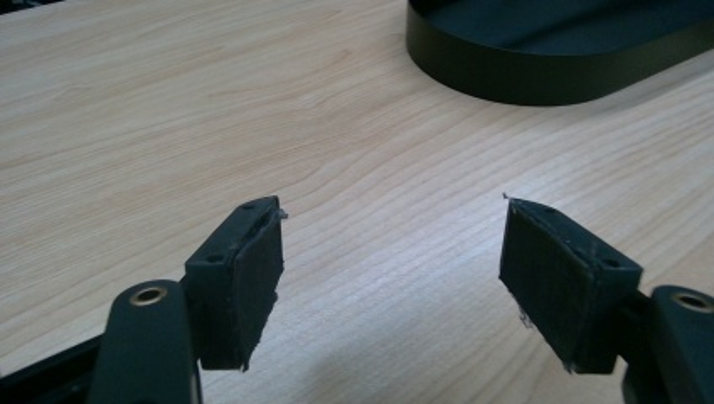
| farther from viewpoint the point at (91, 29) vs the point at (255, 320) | the point at (91, 29) |
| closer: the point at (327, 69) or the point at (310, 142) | the point at (310, 142) |
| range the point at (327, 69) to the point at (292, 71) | 0.023 meters |
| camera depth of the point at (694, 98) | 0.198 meters |
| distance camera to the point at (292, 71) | 0.240 meters |
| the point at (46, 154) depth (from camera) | 0.202 meters |
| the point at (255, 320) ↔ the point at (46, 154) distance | 0.201 meters |
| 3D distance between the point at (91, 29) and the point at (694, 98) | 0.424 meters |
